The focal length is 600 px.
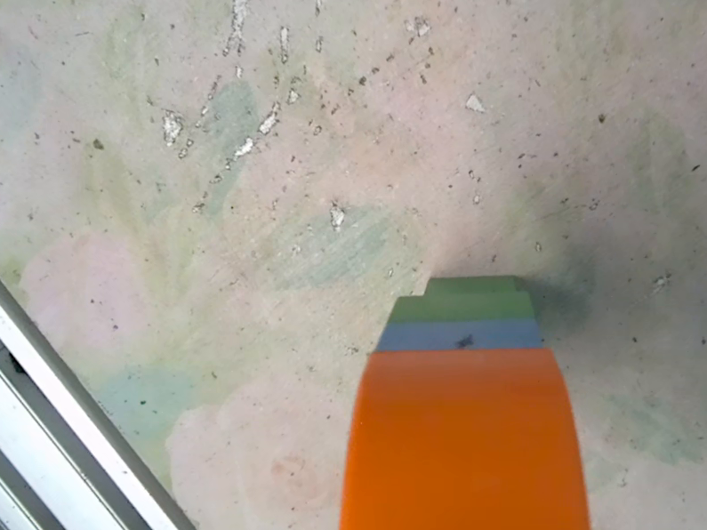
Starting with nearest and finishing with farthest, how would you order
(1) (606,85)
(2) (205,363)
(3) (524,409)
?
(3) (524,409) < (1) (606,85) < (2) (205,363)

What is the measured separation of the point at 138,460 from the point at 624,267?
202 millimetres

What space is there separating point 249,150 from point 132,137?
0.043 meters

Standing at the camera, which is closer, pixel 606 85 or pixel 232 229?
pixel 606 85

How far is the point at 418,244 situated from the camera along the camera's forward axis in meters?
0.220

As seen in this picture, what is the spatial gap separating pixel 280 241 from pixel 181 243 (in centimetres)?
3.7

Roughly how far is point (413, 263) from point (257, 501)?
11.0 centimetres

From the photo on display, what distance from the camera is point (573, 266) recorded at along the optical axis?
211 millimetres

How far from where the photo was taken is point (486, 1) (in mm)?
200

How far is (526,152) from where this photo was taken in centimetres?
20.6

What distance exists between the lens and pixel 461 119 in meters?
0.209

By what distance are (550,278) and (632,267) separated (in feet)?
0.099

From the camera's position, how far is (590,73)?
19.7 cm

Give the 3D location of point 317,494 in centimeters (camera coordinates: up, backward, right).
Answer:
(-8.4, -24.7, -1.2)

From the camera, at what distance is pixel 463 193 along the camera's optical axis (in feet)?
0.700

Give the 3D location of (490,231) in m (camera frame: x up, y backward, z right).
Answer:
(0.011, -0.214, 0.051)

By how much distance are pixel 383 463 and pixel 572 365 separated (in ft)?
0.523

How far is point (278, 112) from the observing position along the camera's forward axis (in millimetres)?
221

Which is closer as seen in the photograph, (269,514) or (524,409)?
(524,409)

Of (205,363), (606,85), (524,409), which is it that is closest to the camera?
(524,409)

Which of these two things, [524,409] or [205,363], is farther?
[205,363]

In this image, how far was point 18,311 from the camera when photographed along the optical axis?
25.6cm

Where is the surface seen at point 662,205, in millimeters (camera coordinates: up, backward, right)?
(20, -201, 112)
